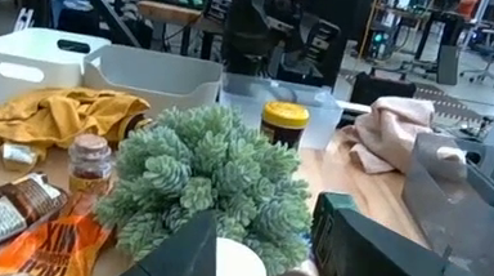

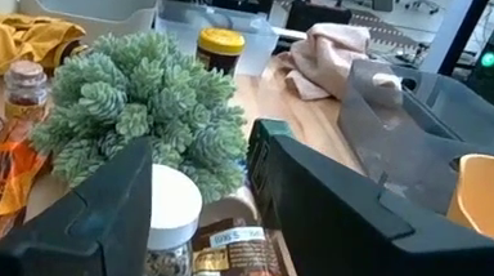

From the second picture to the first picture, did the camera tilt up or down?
Up
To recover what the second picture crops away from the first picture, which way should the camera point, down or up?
Up
